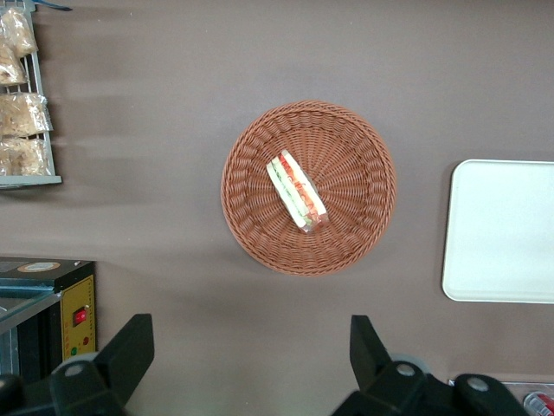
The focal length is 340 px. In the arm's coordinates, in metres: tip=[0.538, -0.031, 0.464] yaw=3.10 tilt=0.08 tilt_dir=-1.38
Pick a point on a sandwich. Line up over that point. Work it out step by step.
Sandwich: pixel (296, 192)
Where the gripper would land: (275, 219)
Offset right in the picture ~ 0.035 m
Offset up in the picture ~ 0.050 m
Picture right, in the arm's axes = (cos(yaw), sin(yaw)) = (cos(3.10), sin(3.10)) = (-0.999, 0.042)
Picture up, in the arm's axes = (-sin(yaw), cos(yaw)) = (-0.042, -0.999)
Move = offset right * picture right + offset up * picture up = 0.035 * (-0.999, 0.042) + 0.050 * (-0.042, -0.999) = (-0.037, -0.048) m
New position = tip + move = (0.538, -0.031) + (-0.037, -0.048) = (0.501, -0.079) m
Distance to move = sqrt((-0.037)**2 + (-0.048)**2) = 0.061 m
Lined up already (within 0.02 m)? 0.061 >= 0.02, so no
